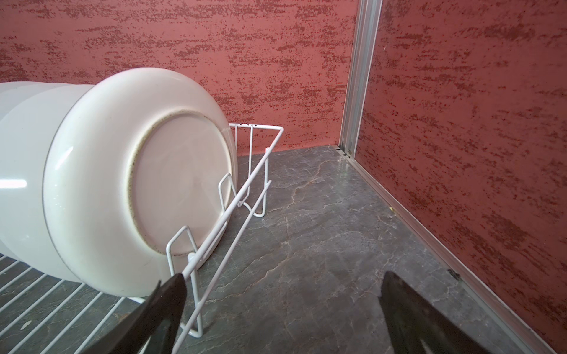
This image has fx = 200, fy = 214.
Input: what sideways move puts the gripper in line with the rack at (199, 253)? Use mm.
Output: 48 mm to the left.
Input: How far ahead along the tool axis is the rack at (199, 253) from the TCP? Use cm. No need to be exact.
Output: 3 cm.
